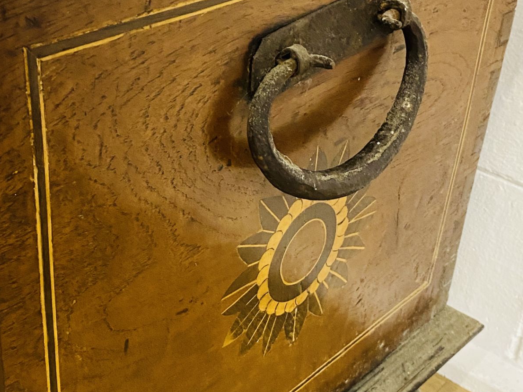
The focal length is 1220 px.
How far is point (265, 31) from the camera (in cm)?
78.7
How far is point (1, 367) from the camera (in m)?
0.726
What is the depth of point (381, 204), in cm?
99.5
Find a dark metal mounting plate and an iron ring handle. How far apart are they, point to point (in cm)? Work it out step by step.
Dark metal mounting plate: at (330, 30), depth ≈ 82.5 cm
Iron ring handle: at (373, 149), depth ≈ 84.8 cm
Difference across the image ≈ 8.6 cm
Depth difference = 84.8 − 82.5 = 2.3 cm
Straight-line distance = √(difference across the image² + depth difference²) = √(8.6² + 2.3²) = 8.9 cm
